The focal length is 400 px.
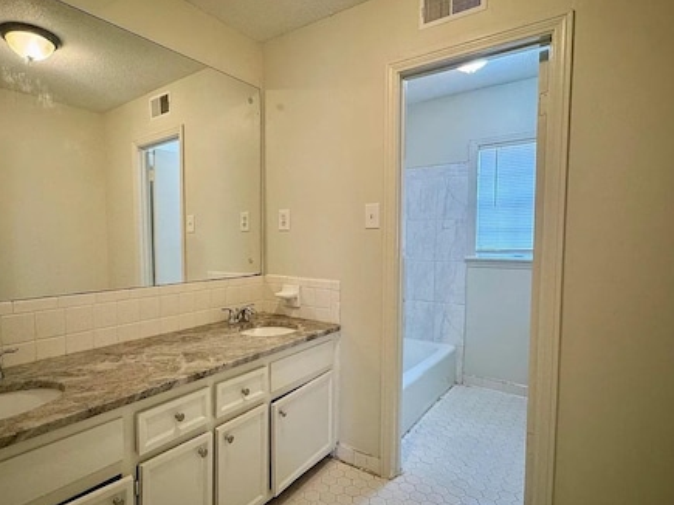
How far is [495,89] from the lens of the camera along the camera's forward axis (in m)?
3.47

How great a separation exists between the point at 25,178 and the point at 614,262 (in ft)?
7.29

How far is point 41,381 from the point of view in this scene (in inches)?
45.2

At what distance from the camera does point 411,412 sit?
8.94 ft

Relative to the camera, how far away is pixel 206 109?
2.08 metres

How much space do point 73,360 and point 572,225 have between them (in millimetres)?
1971

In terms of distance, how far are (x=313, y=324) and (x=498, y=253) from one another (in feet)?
6.52

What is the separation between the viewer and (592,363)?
166 cm

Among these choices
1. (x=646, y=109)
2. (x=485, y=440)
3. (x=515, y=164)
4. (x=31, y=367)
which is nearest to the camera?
(x=31, y=367)

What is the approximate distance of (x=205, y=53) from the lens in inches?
79.3

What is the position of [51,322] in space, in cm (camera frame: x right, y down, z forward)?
(-111, 27, 138)

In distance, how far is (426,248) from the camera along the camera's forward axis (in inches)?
148

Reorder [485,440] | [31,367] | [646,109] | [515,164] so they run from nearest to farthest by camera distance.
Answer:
[31,367], [646,109], [485,440], [515,164]

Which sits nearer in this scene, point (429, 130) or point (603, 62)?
point (603, 62)

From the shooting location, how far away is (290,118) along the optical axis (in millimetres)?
2279

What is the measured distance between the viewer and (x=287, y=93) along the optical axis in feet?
7.51

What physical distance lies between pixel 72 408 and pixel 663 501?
2.00 metres

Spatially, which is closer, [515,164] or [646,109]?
[646,109]

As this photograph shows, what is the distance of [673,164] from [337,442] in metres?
1.88

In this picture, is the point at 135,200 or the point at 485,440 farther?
the point at 485,440

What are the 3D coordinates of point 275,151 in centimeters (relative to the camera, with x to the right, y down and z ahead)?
(-39, -60, 234)

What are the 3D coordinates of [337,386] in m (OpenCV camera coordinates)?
(-0.02, 0.74, 2.17)

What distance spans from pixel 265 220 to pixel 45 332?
1.33 meters
